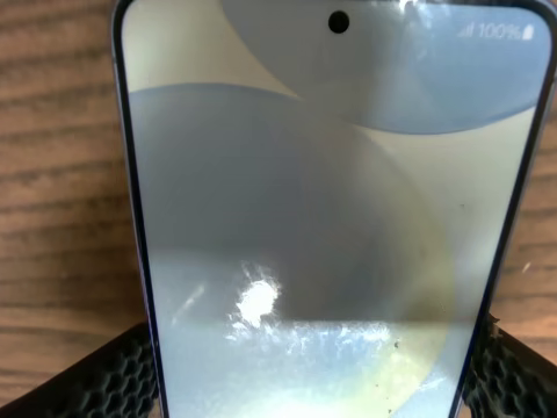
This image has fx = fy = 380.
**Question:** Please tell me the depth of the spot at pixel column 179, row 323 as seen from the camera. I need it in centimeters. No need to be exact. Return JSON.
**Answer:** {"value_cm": 8}

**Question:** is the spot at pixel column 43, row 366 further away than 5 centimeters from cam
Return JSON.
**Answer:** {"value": true}

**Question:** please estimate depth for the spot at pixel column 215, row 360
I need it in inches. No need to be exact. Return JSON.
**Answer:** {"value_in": 3}

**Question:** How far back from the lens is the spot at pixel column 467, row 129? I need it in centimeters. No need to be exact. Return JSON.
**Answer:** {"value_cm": 7}

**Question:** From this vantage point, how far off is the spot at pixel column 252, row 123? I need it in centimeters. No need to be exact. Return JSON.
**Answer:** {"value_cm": 7}

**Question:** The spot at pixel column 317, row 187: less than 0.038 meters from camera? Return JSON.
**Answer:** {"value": false}

